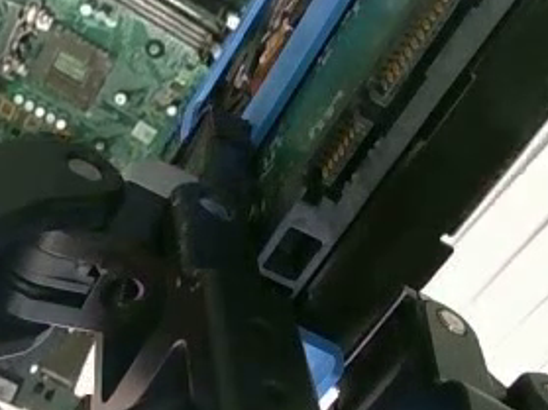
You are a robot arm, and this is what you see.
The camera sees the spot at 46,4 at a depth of 0.45 m.
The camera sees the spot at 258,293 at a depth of 0.10 m.
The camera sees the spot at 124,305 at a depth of 0.11 m.
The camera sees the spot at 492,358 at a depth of 0.58 m.
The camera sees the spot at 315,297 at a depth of 0.13 m.
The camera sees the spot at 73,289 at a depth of 0.11 m.
